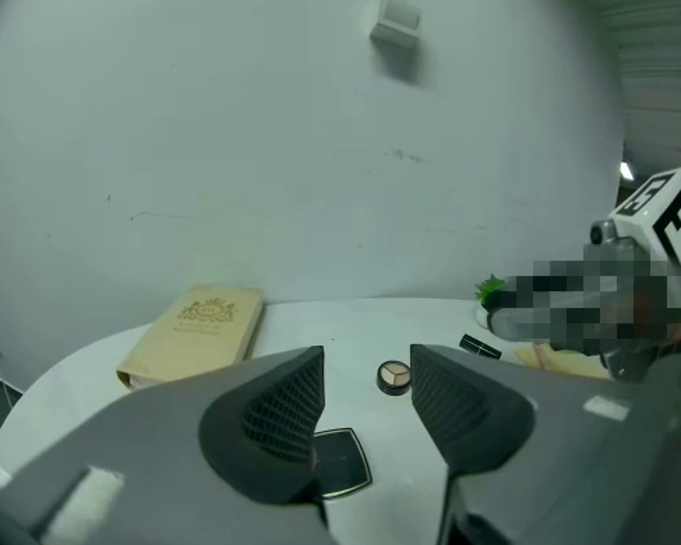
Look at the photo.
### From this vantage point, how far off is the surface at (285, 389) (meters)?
0.076 meters

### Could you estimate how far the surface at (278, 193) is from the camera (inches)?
14.0 inches

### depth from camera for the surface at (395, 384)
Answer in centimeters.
25.9 centimeters

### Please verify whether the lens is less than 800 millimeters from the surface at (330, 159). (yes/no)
yes

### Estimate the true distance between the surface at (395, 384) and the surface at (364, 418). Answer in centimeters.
6.0 centimeters

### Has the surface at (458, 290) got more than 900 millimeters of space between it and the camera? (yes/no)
no

